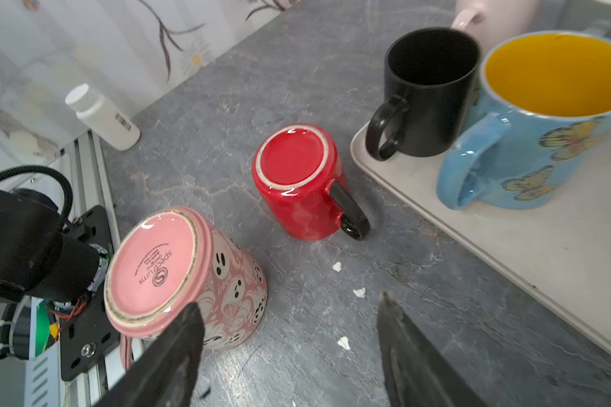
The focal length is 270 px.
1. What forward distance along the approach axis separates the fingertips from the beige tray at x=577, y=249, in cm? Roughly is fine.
10 cm or so.
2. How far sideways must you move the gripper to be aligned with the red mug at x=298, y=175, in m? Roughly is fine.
Looks like 0.01 m to the right.
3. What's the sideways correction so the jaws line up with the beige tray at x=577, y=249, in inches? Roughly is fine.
It's 9 in to the right.
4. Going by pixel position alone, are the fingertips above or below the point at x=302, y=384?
In the frame, the fingertips are above the point at x=302, y=384.
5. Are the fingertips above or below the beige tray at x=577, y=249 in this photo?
The fingertips appear below the beige tray at x=577, y=249 in the photo.
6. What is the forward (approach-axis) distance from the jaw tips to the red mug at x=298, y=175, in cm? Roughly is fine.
Roughly 15 cm.
